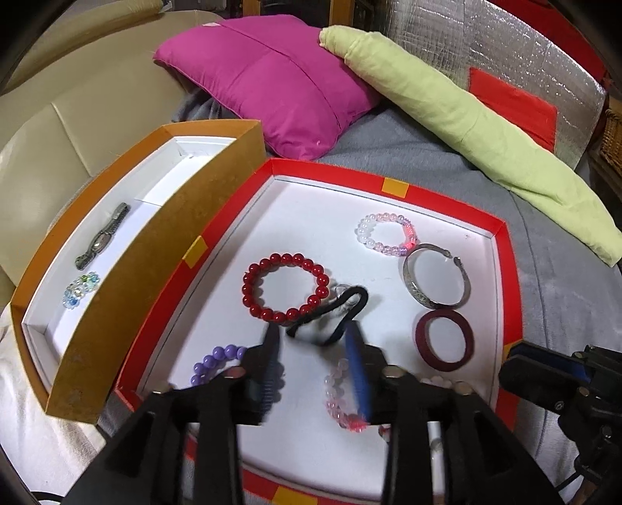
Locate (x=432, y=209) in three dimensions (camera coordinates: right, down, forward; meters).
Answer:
(0.124, -0.059, 0.217)

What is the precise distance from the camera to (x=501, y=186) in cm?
31.4

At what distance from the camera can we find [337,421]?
0.415 feet

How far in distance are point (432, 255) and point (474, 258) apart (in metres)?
0.051

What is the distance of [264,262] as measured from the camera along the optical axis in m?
0.185

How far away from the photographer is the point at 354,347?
0.320 feet

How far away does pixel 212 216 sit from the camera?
21.9 cm

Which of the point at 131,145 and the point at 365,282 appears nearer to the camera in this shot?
the point at 365,282

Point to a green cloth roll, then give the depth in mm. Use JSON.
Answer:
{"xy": [467, 117], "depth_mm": 270}

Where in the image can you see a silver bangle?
[435, 278]

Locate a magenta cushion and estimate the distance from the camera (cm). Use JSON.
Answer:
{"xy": [272, 86], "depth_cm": 25.8}

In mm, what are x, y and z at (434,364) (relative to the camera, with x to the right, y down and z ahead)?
(86, 68, 140)

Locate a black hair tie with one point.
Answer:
(334,315)

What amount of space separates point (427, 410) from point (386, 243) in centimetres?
15.9

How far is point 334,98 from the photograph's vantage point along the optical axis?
300 millimetres

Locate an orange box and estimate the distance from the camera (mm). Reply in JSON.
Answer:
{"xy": [163, 249], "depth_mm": 171}

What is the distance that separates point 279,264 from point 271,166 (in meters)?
0.123

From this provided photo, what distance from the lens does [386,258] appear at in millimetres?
193

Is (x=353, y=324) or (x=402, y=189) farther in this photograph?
(x=402, y=189)

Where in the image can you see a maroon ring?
(445, 338)

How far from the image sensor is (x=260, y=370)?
0.082 meters

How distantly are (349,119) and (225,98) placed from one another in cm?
20.1

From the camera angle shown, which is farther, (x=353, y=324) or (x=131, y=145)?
(x=131, y=145)
